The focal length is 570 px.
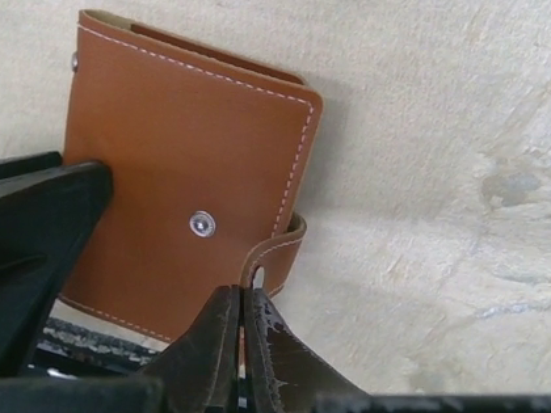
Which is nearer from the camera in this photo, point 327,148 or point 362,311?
point 327,148

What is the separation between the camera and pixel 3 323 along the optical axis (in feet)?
0.496

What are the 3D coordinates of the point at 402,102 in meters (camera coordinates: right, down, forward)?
(0.037, -0.030, 0.169)

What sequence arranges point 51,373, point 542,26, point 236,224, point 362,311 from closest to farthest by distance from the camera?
point 542,26
point 236,224
point 362,311
point 51,373

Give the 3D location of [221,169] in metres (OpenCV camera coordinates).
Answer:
(-0.017, -0.011, 0.173)

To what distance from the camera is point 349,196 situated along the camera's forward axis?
0.185 metres

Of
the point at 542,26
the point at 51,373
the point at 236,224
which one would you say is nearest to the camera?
the point at 542,26

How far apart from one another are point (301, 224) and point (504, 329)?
0.253 feet

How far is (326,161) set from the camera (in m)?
0.182

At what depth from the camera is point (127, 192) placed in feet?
0.604

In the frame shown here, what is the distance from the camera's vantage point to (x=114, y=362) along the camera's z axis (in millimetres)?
243

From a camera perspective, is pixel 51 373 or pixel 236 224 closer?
pixel 236 224

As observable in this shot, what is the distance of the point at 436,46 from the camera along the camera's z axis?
0.526ft

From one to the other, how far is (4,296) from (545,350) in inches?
6.69

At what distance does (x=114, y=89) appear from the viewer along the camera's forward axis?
172 mm

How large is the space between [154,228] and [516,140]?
0.375ft

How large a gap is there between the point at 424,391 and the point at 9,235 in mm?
152

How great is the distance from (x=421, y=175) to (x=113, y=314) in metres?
0.117

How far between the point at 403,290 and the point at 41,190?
0.120m

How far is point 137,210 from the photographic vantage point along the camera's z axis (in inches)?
7.32

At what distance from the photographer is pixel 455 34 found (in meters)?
0.158

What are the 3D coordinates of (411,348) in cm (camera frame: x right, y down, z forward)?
(4.8, 5.0, 20.4)

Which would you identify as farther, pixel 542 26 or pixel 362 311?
pixel 362 311
